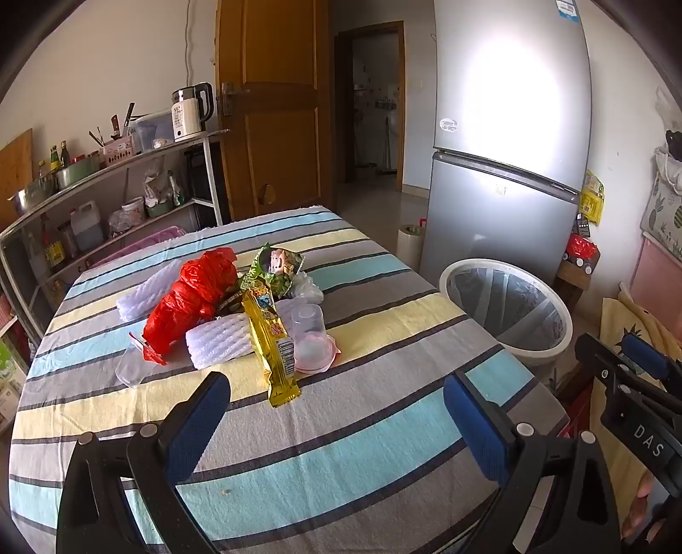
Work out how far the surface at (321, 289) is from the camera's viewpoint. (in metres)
~0.295 m.
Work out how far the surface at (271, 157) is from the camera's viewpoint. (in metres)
~1.241 m.
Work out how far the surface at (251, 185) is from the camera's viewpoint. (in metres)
~1.226 m.
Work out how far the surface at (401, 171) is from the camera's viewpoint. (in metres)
~2.436 m.
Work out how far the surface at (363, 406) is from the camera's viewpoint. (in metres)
~0.179 m.
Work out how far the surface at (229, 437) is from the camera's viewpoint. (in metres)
~0.155 m.
